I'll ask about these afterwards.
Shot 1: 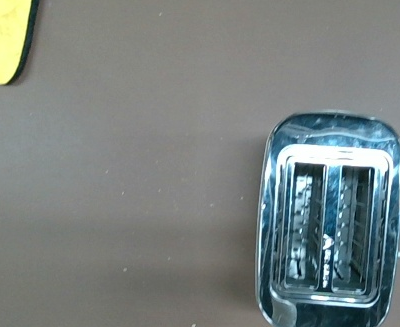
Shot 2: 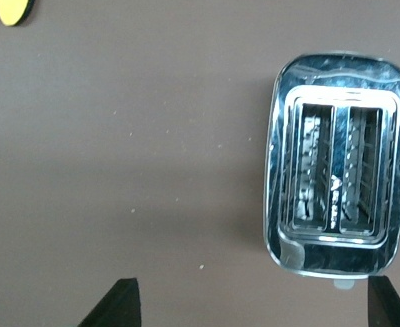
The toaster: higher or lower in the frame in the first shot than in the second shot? lower
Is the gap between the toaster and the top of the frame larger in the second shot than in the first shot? no
